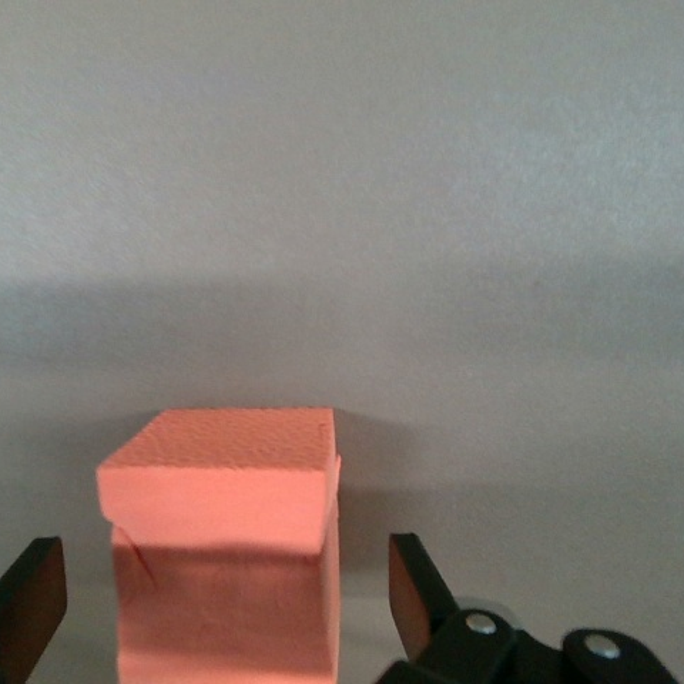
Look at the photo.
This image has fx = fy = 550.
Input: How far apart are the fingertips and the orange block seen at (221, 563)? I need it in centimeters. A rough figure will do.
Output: 3 cm
